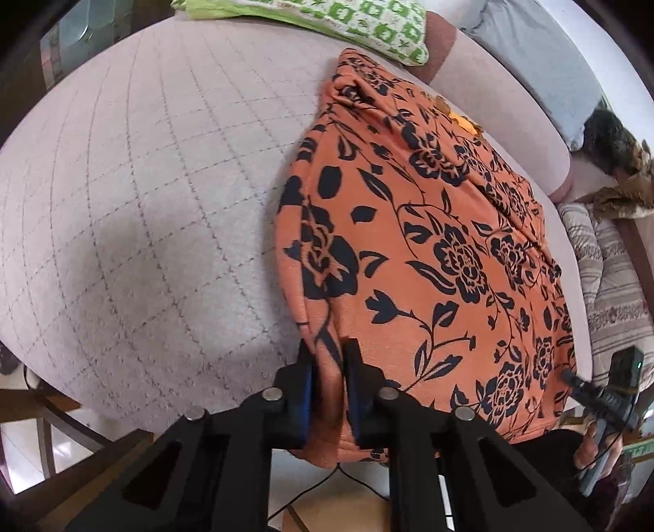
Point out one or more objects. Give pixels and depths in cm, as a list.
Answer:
- quilted sofa cushion (143,204): 11.2 cm
- orange floral garment (429,254): 17.0 cm

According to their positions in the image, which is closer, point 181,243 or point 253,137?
point 181,243

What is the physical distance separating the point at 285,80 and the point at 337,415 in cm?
29.8

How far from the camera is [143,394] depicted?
0.090 metres

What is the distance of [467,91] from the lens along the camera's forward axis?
43.5 cm

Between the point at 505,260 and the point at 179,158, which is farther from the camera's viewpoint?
the point at 505,260

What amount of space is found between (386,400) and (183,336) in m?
0.095

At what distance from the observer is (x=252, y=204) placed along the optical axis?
0.451 feet

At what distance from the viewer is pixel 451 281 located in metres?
0.171

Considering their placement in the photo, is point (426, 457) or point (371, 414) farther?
point (371, 414)

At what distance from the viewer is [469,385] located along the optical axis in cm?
15.4

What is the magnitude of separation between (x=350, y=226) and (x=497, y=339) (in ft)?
0.527

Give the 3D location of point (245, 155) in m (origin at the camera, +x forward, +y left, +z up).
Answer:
(0.147, 0.054, 0.084)

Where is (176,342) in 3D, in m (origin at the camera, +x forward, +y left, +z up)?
(0.104, 0.072, -0.029)

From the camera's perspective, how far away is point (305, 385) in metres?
0.083

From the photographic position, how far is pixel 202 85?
0.159 metres

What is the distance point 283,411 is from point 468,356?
148mm

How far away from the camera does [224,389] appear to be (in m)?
0.107
